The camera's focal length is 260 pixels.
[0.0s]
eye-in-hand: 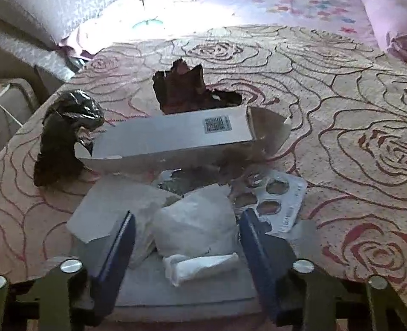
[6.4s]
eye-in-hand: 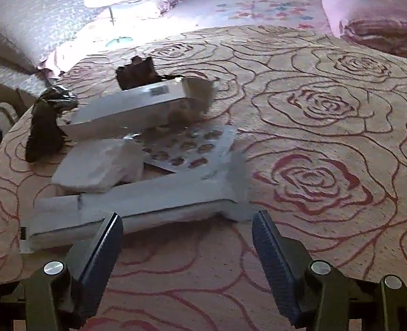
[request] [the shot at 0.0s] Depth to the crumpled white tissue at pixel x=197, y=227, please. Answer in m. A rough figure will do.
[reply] 0.12
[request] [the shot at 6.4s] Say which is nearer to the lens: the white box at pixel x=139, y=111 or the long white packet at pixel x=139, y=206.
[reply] long white packet
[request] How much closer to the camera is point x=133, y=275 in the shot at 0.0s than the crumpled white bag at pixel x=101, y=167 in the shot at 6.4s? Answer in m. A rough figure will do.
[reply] 0.05
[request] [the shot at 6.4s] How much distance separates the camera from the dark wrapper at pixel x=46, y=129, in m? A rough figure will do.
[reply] 0.20
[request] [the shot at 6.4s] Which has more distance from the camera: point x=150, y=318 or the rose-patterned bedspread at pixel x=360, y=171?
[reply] rose-patterned bedspread at pixel x=360, y=171
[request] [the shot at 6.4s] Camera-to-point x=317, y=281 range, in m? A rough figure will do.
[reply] 0.07
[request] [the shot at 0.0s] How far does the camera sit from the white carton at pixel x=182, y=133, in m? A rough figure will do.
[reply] 0.15
